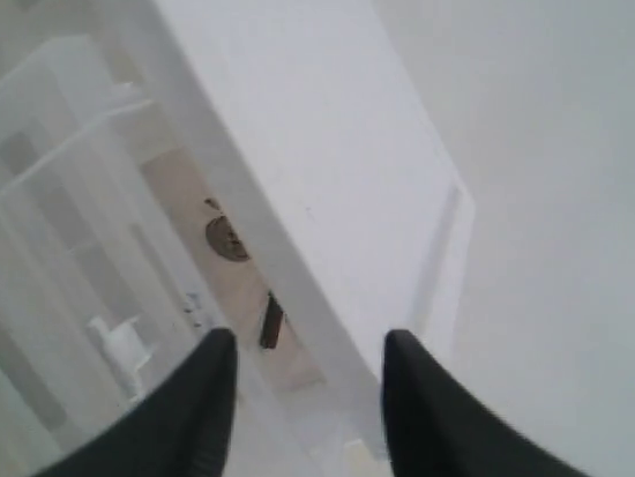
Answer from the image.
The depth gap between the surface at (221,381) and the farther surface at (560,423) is 51.6 cm.
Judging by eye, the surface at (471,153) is 53.9 cm from the camera.
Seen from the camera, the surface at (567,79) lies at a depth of 48.4 cm.
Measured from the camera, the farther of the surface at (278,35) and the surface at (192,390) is the surface at (278,35).
